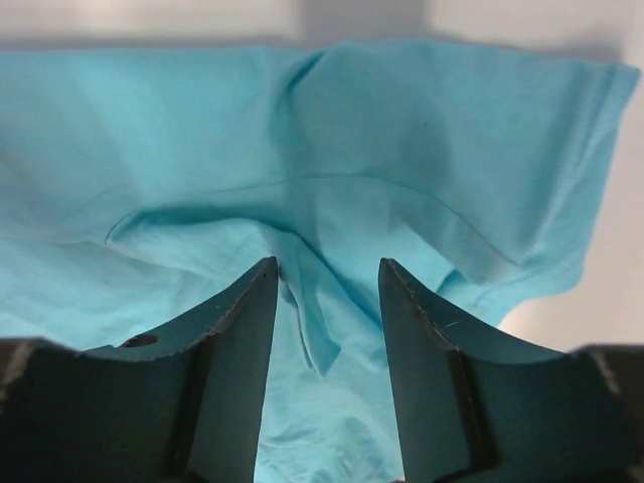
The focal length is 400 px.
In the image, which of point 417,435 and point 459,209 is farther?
point 459,209

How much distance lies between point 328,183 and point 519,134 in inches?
2.95

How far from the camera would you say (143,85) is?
0.153 meters

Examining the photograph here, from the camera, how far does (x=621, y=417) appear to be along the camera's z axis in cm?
3.0

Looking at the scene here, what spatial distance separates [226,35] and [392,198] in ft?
0.327

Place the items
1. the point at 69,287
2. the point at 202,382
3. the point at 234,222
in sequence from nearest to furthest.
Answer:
the point at 202,382, the point at 234,222, the point at 69,287

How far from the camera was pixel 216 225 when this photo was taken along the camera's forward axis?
0.187 meters

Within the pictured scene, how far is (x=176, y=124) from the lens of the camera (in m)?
0.161

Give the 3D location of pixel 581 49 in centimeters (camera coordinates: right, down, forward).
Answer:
(10.2, -7.6, 14.5)

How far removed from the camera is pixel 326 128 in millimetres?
145

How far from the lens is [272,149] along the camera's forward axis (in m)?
0.156

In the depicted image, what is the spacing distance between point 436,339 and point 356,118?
0.094 meters

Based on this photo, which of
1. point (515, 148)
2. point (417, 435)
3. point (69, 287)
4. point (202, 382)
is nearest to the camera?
point (202, 382)

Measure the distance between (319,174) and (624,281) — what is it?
0.582 feet

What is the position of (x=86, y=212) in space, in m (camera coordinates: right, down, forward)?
(-0.126, -0.016, 0.199)

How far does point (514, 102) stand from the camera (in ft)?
0.431

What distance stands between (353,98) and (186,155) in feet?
0.265

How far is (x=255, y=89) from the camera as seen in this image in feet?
0.459

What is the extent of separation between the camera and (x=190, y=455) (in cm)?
6.3

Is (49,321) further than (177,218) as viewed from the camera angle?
Yes

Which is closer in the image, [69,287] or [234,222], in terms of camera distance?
[234,222]

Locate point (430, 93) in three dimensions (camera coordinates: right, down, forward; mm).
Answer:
(37, -52, 131)

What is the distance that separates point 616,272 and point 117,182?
0.264 meters
